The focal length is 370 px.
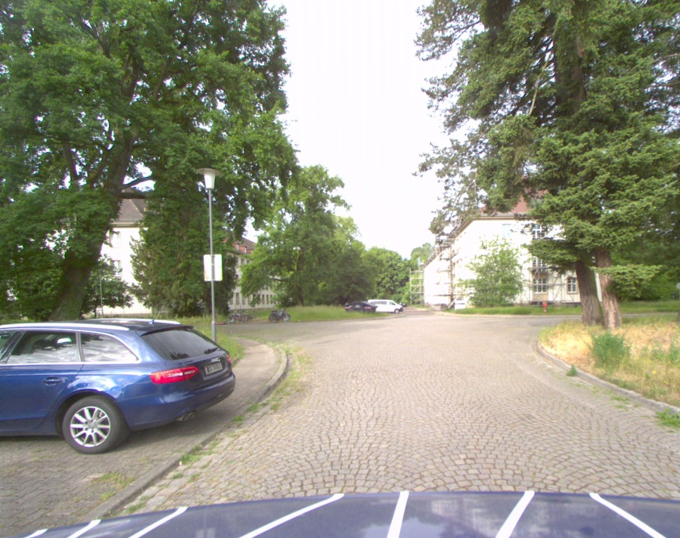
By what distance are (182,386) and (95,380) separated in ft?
2.72

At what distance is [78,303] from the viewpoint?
856 inches

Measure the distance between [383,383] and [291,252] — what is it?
153 feet

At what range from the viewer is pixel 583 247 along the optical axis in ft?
34.4

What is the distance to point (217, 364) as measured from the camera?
18.1 feet

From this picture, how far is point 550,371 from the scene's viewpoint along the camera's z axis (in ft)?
25.8

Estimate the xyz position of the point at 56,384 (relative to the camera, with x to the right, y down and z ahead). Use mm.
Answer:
(-3000, 1281, 4527)

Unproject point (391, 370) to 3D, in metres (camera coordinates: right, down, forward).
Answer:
(1.31, 2.48, 8.80)

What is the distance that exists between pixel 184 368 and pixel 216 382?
0.57 metres

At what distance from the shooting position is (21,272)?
61.1 feet

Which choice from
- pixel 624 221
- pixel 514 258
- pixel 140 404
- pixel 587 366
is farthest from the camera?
pixel 514 258

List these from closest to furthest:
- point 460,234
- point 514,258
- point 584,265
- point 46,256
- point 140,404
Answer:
point 140,404 < point 584,265 < point 46,256 < point 514,258 < point 460,234

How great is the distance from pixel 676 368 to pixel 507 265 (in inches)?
1369

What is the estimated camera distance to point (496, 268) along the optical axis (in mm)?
44189

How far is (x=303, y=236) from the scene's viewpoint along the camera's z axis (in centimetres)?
5277

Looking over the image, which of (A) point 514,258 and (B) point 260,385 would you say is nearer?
(B) point 260,385

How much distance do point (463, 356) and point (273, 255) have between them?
45.9 metres

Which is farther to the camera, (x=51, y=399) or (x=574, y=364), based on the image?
(x=574, y=364)

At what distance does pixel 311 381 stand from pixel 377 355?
142 inches

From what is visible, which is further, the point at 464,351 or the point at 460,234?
the point at 460,234

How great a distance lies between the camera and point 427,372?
8.30 m

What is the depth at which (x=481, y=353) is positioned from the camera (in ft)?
35.0

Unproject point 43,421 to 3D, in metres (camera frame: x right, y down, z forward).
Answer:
(-3.08, 1.65, 4.43)
